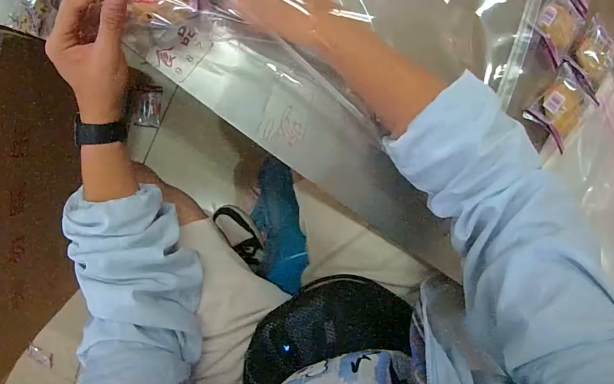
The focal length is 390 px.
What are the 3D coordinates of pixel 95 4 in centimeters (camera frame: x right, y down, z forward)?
(-17.3, -14.6, 24.9)

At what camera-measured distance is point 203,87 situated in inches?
13.78

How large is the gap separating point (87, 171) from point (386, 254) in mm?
341

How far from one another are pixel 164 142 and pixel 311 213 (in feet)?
2.066

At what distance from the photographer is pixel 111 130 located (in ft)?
1.042

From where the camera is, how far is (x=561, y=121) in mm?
377

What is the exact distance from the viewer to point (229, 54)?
344mm

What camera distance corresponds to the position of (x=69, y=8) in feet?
0.812

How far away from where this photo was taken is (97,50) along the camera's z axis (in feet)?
0.885

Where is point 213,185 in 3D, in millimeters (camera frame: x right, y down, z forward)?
(-249, -16, 1007)

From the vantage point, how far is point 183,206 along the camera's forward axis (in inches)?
18.39

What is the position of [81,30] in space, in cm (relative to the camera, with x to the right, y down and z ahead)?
(-18.9, -12.8, 25.7)

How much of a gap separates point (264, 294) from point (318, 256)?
3.33 inches

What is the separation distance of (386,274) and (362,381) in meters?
0.178

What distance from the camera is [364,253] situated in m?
0.454

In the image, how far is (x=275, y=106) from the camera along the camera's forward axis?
1.194ft
